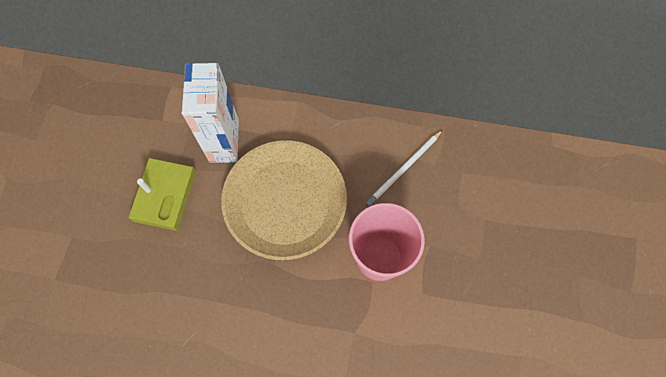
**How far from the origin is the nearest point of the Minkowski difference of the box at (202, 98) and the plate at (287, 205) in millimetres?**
roughly 7 millimeters

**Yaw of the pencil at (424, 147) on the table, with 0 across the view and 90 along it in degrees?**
roughly 46°

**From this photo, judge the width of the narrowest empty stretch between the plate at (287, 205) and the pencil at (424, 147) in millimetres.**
roughly 27 millimeters

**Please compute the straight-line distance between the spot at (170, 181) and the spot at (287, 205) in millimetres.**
roughly 141 millimeters

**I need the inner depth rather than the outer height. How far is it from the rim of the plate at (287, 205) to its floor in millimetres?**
roughly 15 millimeters

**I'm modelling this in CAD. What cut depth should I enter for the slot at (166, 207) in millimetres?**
roughly 5 millimeters

